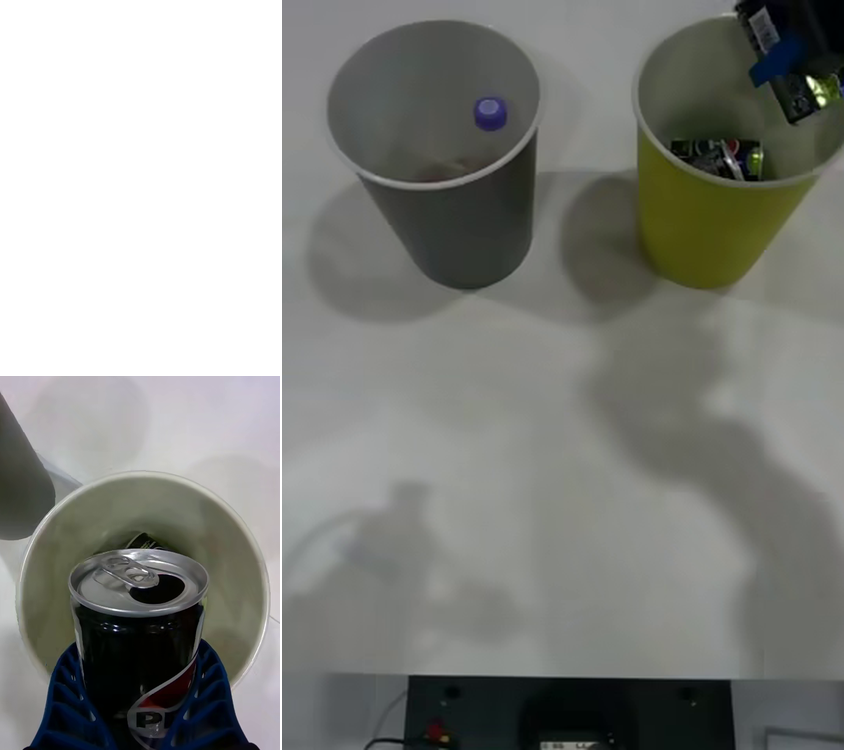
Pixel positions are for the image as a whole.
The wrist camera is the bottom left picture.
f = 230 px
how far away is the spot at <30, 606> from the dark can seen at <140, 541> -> 0.175m
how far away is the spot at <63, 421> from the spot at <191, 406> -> 0.253m
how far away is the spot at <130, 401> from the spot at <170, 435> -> 0.107m
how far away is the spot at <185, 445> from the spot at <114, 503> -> 0.291m
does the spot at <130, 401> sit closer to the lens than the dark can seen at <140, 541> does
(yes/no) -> no
